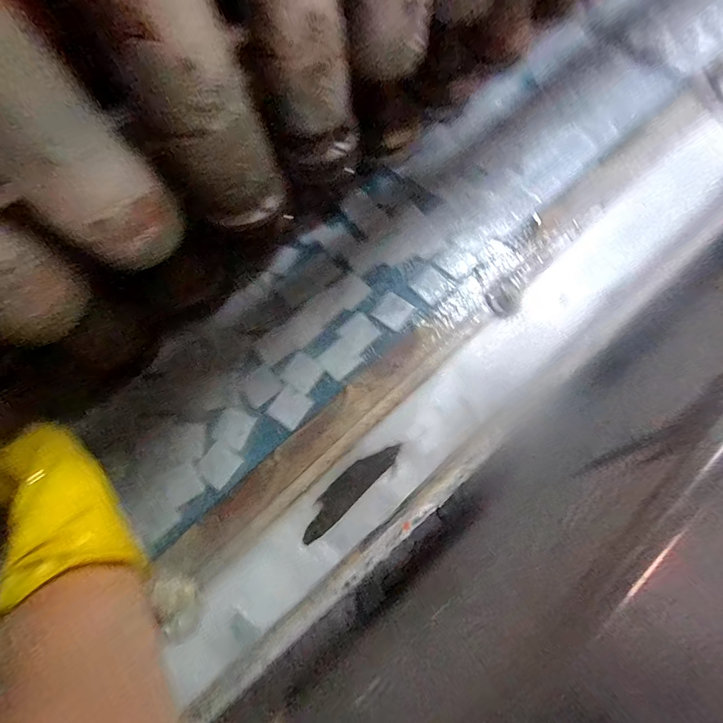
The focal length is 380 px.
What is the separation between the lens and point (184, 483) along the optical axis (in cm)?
49.2

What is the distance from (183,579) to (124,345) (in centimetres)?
31.2

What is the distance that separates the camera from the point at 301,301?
55.3 cm

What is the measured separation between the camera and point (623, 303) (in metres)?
0.469

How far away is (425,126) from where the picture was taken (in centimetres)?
60.0

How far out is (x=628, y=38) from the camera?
0.639 m

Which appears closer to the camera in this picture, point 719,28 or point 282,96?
point 282,96

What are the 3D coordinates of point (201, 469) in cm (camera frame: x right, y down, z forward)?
(-21.2, 14.3, 49.7)

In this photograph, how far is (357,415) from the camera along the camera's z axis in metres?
0.509

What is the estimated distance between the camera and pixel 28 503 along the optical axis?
0.308m

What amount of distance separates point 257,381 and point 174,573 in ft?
0.836

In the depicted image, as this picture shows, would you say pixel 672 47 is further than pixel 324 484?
Yes

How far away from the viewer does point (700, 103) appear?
585mm

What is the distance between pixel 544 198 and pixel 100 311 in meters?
0.650

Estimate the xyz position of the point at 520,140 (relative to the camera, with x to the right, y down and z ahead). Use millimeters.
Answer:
(247, -344, 585)

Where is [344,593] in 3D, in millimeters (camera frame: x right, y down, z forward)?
(-15, 217, 350)

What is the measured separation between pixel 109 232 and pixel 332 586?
0.402 metres

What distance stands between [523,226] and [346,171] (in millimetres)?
279

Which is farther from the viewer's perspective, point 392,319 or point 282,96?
point 392,319

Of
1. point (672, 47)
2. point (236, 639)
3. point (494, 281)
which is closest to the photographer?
point (236, 639)

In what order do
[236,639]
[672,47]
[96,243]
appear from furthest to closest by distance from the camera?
[672,47] > [236,639] > [96,243]

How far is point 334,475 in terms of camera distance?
0.503m

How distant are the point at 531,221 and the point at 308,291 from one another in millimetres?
347
